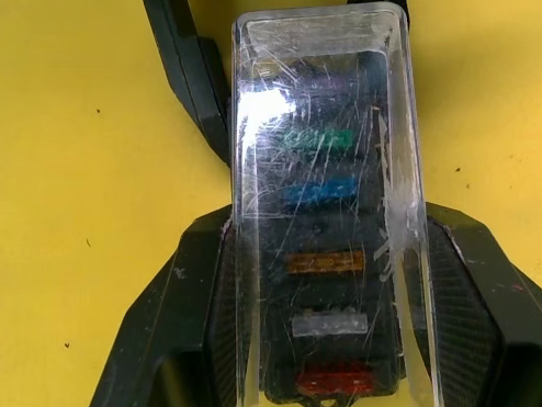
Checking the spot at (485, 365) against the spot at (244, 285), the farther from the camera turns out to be the spot at (244, 285).
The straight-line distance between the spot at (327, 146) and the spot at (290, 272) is 2.7 cm.
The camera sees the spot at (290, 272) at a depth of 8.9 cm.
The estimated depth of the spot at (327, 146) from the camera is 9.1 cm.
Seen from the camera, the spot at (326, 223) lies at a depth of 8.9 cm.
